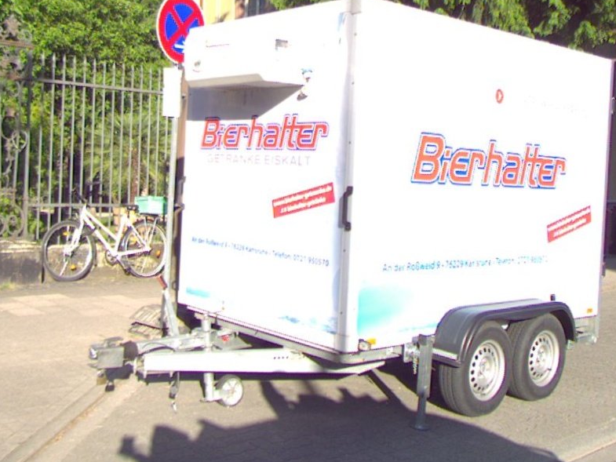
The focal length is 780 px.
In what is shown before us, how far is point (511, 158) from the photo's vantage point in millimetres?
5711

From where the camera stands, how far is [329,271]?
4818 millimetres

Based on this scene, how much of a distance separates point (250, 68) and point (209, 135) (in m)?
1.04

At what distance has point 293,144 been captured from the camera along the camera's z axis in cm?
505

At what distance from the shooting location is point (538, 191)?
236 inches

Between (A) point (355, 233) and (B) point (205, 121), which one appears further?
(B) point (205, 121)

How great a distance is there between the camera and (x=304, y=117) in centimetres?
495

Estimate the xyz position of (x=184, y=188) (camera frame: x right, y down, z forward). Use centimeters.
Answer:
(-96, -31, 588)

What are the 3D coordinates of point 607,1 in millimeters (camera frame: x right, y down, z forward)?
(5126, -3843, 13891)

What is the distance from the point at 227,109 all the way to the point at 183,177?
2.29ft

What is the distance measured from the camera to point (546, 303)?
5.81 meters

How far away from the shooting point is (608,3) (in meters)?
13.9

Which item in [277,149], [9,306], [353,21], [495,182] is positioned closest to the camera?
[353,21]

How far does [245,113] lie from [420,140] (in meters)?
1.23

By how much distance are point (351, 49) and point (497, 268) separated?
6.48 ft

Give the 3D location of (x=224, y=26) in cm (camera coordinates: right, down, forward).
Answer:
(-54, -126, 490)

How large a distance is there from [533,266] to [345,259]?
1.95 m

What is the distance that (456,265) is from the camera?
17.6 ft

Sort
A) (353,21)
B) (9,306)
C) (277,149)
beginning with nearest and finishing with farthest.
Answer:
(353,21) < (277,149) < (9,306)

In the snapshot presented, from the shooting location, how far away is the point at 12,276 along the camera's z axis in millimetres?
8582

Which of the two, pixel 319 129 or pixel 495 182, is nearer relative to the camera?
pixel 319 129

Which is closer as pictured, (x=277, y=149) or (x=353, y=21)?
(x=353, y=21)

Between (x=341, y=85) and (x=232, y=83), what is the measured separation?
98cm
